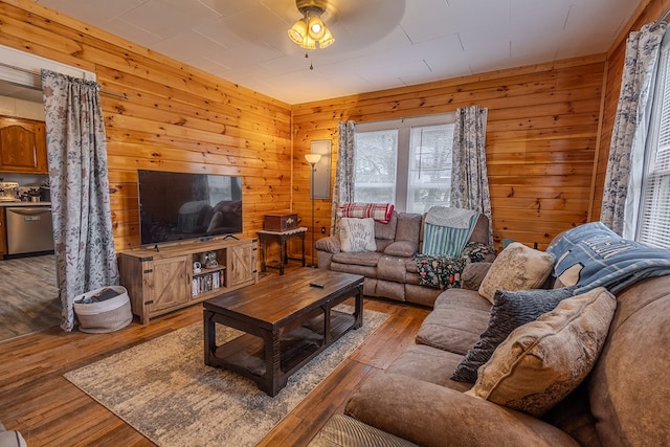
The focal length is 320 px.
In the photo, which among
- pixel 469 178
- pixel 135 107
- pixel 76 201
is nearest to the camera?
pixel 76 201

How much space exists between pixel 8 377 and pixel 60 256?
0.95m

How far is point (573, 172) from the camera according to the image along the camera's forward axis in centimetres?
336

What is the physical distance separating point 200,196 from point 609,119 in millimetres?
4115

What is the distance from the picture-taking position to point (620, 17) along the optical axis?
2.47 metres

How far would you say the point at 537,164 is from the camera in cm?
351

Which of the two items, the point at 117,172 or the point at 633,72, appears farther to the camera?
the point at 117,172

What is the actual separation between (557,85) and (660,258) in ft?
9.86

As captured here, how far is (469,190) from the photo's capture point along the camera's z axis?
3.72 meters

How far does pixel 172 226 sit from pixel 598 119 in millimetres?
4469

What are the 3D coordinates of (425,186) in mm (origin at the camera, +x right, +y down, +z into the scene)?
(1198, -485, 4168)

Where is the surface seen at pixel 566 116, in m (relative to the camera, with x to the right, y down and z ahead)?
(2.46, -1.13, 3.34)

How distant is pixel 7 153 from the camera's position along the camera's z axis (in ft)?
16.3

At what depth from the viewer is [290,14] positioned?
8.00 ft

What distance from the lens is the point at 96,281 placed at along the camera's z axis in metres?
2.76

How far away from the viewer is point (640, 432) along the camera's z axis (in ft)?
2.18

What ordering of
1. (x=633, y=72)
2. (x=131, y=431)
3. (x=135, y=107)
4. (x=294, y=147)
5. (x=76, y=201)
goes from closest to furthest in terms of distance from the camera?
(x=131, y=431) → (x=633, y=72) → (x=76, y=201) → (x=135, y=107) → (x=294, y=147)

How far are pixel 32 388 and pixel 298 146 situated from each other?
4.10 m

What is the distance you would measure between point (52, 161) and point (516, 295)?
3.29 m

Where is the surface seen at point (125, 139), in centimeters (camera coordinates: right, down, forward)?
(-203, -81, 304)

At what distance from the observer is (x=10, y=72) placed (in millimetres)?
2355

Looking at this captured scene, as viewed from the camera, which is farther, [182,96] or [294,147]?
[294,147]

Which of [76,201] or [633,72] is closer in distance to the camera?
[633,72]
